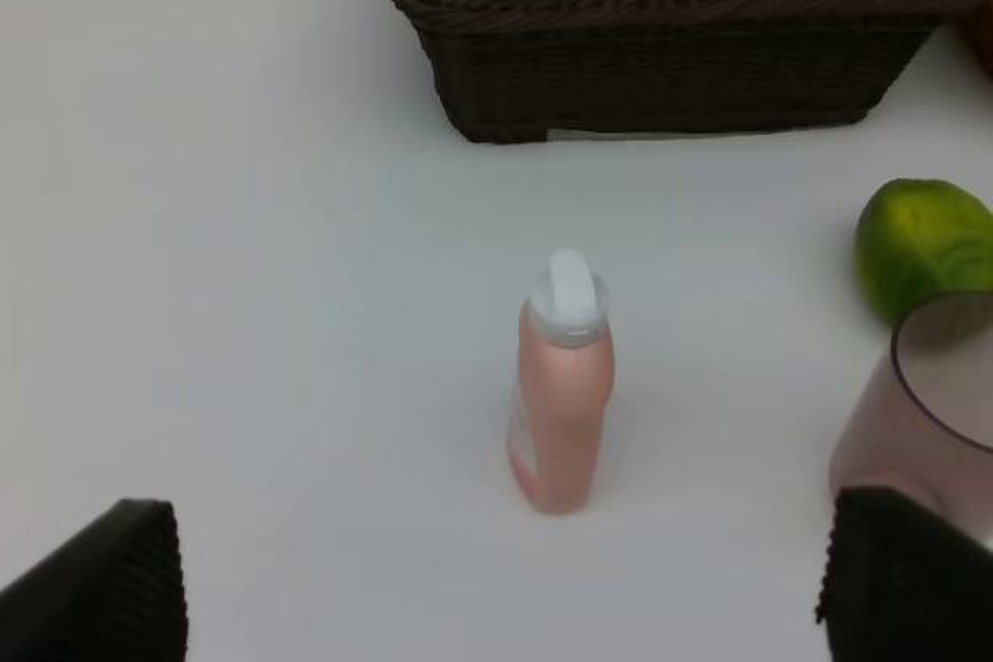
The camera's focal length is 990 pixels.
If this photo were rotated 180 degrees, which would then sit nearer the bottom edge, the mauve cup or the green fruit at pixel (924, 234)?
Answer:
The green fruit
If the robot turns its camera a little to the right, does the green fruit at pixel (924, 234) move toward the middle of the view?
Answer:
Yes
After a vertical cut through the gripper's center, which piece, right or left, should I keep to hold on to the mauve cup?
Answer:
Right
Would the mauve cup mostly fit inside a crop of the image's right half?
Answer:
Yes
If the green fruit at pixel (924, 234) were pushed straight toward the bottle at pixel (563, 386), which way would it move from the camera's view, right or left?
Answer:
Left
